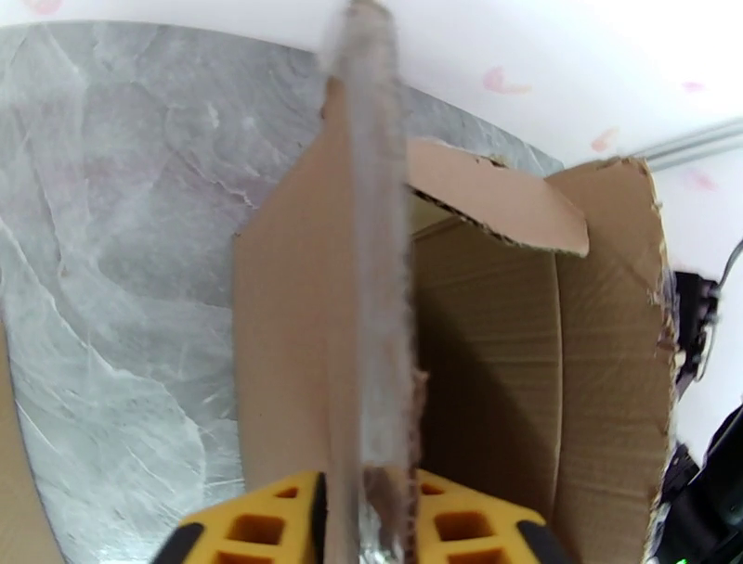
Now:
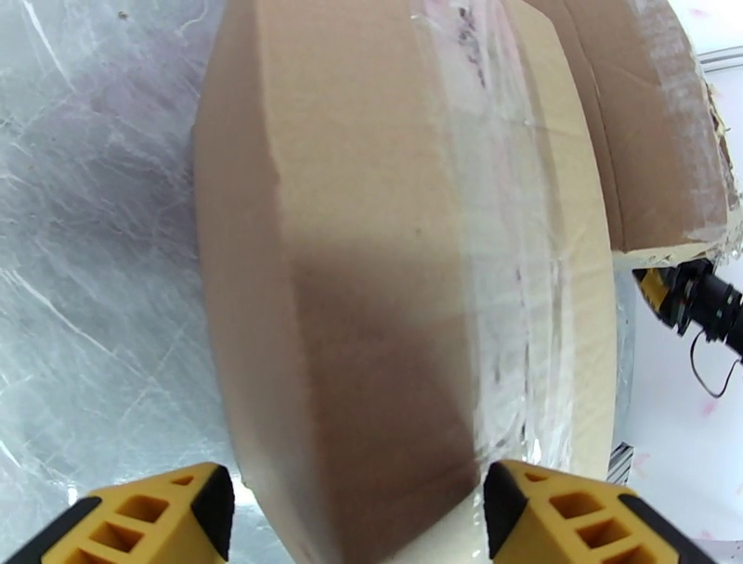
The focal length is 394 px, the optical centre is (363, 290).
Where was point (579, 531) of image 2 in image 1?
on the gripper
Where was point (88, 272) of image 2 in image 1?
out of view
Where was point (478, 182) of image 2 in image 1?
out of view
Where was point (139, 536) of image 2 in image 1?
on the gripper
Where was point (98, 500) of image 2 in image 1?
on the gripper
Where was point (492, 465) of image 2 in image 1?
on the gripper
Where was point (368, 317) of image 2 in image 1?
out of view
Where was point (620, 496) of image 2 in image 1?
on the gripper
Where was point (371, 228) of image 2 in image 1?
out of view
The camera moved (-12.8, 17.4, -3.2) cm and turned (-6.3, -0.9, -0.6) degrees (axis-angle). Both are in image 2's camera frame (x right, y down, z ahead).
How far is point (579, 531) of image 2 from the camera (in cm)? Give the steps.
Same point in image 1: it moves with the camera, so can't triangulate
Estimated depth ≈ 5.5 cm
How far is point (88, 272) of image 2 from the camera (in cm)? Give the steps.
Same point in image 1: out of view, so can't triangulate
Estimated depth ≈ 17.5 cm
